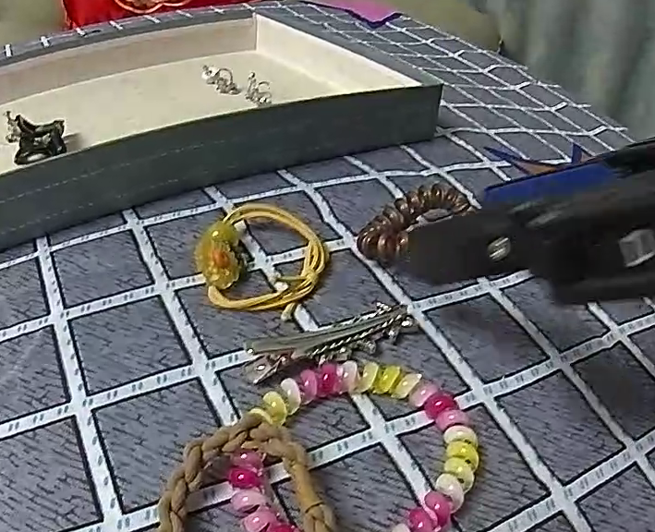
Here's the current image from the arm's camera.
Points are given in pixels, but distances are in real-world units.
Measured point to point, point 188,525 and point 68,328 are 3 inches apart.
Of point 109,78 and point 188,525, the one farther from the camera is point 109,78.
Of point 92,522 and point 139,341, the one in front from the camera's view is point 92,522.
